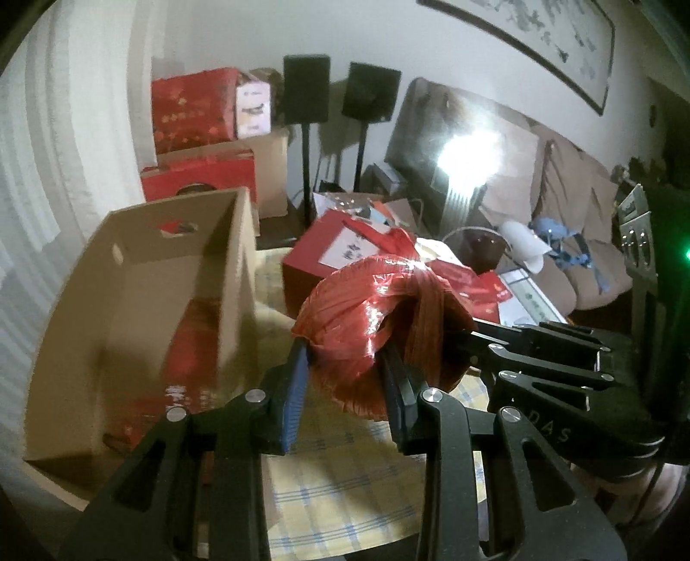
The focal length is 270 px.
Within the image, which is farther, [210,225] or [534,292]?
[534,292]

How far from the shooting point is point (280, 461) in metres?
0.20

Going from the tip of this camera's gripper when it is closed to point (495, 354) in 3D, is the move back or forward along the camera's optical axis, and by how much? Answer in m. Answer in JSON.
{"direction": "back", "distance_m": 0.025}

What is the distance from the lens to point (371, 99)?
2.569ft

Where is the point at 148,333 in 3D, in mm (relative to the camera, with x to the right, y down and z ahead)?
(-254, 72, 275)

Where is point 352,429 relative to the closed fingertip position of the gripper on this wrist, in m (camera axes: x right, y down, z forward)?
(0.010, 0.117, 0.106)

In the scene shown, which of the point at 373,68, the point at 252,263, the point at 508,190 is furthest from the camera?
the point at 508,190

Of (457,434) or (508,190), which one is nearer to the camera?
(457,434)

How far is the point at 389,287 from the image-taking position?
4.66 inches

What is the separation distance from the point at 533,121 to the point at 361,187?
3.433ft

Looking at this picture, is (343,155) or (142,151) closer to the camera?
(142,151)

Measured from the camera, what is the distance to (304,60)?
1.815 feet

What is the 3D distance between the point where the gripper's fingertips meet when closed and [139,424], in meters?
0.19

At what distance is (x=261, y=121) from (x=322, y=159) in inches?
19.02

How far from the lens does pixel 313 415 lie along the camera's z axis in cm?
24.4

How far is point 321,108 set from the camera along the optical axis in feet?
2.23

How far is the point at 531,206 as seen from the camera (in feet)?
3.40

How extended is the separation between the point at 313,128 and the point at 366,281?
105.9 cm

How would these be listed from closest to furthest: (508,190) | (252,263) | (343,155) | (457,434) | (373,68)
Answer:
(457,434), (252,263), (373,68), (508,190), (343,155)

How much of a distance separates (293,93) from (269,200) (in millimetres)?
338

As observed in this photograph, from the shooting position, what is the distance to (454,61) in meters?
0.80

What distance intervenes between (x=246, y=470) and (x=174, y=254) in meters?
0.42

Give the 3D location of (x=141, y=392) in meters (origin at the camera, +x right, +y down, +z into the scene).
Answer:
(-0.230, 0.130, 0.219)

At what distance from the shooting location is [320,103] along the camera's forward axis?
0.67 meters

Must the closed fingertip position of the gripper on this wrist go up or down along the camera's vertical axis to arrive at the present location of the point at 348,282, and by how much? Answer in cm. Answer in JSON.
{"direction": "up", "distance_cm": 3.3}

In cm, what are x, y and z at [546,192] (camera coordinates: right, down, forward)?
(105.4, -44.3, 102.3)

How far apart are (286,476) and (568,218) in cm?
164.2
